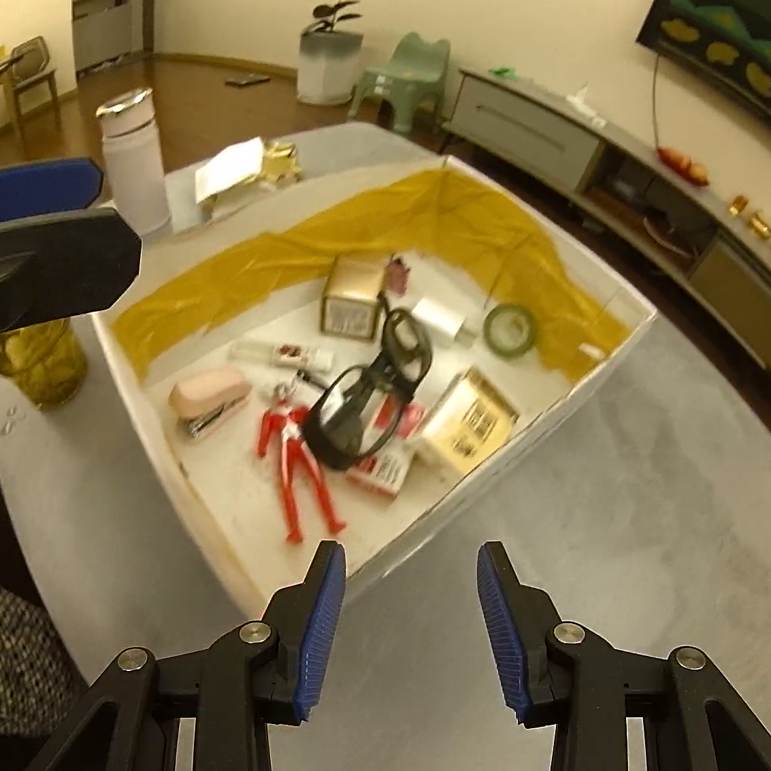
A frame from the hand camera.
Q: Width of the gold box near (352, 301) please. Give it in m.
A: around 0.042 m
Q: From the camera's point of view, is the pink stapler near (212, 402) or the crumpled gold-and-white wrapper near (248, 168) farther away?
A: the crumpled gold-and-white wrapper
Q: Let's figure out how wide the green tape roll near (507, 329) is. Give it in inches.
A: around 1.9 in
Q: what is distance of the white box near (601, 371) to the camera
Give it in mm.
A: around 210 mm
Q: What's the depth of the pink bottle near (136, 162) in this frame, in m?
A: around 0.288 m
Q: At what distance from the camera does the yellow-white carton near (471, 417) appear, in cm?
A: around 27.9 cm
